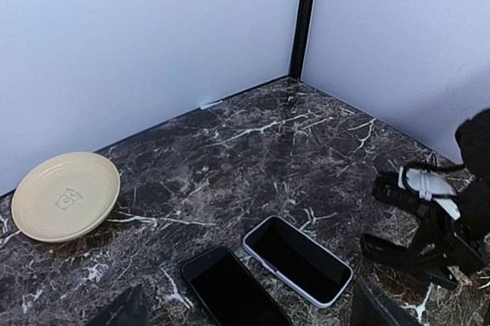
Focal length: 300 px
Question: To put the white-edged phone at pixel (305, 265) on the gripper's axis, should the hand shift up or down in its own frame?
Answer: down

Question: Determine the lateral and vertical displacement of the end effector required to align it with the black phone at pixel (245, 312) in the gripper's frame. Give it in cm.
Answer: 0.1 centimeters to the left / 22.2 centimeters down

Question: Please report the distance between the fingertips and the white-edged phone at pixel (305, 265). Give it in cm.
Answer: 30.5 centimeters

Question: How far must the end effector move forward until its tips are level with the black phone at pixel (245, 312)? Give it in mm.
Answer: 145 millimeters

